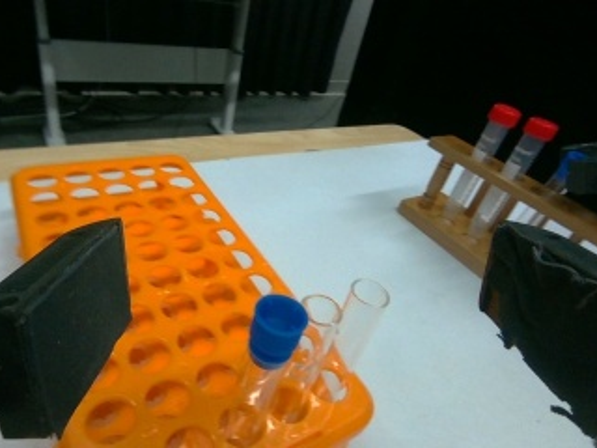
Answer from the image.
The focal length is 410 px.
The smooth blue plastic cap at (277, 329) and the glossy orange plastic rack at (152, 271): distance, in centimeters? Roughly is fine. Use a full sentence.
The estimated distance from the glossy orange plastic rack at (152, 271) to the smooth blue plastic cap at (277, 329) is 12 cm.

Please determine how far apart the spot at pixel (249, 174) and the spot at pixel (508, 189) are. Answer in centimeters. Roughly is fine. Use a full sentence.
A string stretched from the spot at pixel (249, 174) to the spot at pixel (508, 189) would measure 24 cm.

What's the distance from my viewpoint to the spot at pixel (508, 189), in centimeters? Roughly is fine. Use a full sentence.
The range from the camera to the spot at pixel (508, 189) is 34 cm.

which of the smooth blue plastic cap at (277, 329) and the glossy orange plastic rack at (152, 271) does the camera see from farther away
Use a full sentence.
Between the smooth blue plastic cap at (277, 329) and the glossy orange plastic rack at (152, 271), the more distant from the lens is the glossy orange plastic rack.

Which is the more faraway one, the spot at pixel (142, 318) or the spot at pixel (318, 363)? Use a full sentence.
Between the spot at pixel (142, 318) and the spot at pixel (318, 363), the greater distance from the camera belongs to the spot at pixel (142, 318).

